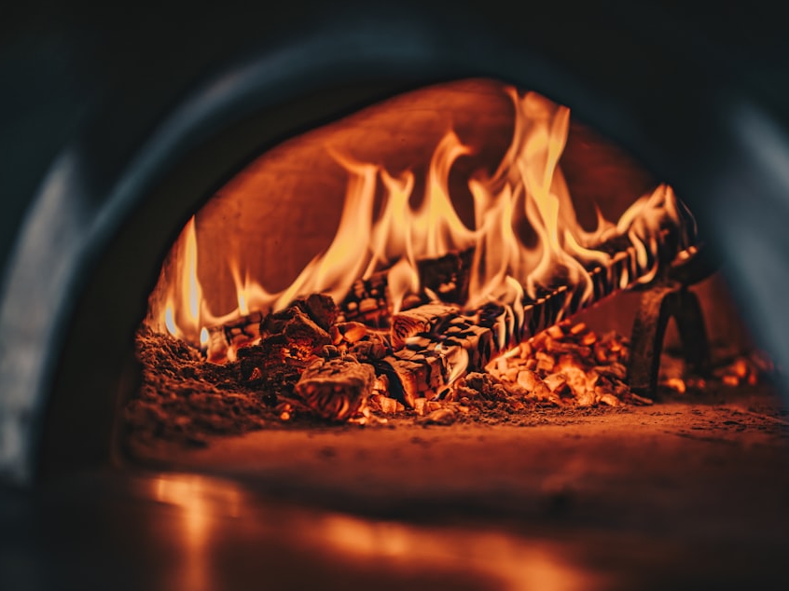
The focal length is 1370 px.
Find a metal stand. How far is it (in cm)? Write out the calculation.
Position in the image: (655, 336)
Edges: (639, 394), (685, 289)
Apparent span = √((685 - 639)² + (394 - 289)²) = 115 px
True span ≈ 13.1 cm
Depth = focal length · true span / apparent span = 1370 · 13.1 / 115 = 156.1 cm
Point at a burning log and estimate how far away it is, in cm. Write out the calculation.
Position in the image: (490, 330)
Edges: (380, 369), (663, 252)
Apparent span = √((663 - 380)² + (369 - 252)²) = 306 px
True span ≈ 33.1 cm
Depth = focal length · true span / apparent span = 1370 · 33.1 / 306 = 148.2 cm
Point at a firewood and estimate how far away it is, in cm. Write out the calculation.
Position in the image: (430, 279)
Edges: (341, 311), (470, 268)
Apparent span = √((470 - 341)² + (311 - 268)²) = 136 px
True span ≈ 15.7 cm
Depth = focal length · true span / apparent span = 1370 · 15.7 / 136 = 158.2 cm
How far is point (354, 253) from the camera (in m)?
1.58
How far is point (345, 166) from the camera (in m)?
1.60
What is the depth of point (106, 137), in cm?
120.5
